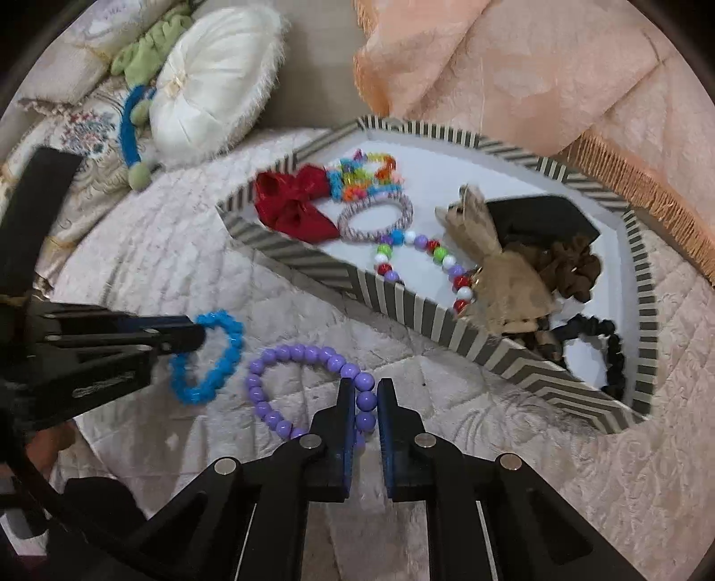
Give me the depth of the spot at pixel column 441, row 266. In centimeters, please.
17.6 centimeters
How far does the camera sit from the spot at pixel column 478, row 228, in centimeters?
15.4 centimeters
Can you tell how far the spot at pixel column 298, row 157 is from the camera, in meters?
0.240 meters
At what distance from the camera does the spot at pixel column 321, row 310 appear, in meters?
0.171 meters
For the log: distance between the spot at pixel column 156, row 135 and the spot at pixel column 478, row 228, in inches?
24.7 inches
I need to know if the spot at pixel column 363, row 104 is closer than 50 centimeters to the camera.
yes
